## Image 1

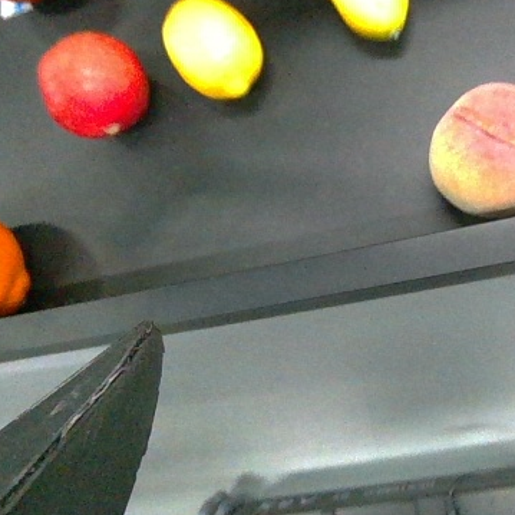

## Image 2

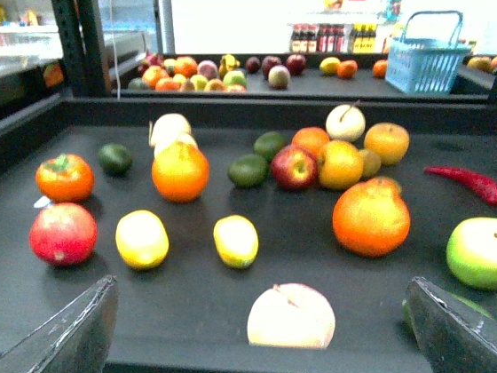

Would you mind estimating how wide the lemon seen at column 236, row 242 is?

roughly 59 millimetres

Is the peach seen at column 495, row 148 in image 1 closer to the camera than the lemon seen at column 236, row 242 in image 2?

yes

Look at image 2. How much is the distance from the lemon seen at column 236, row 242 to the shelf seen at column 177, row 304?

roughly 107 millimetres

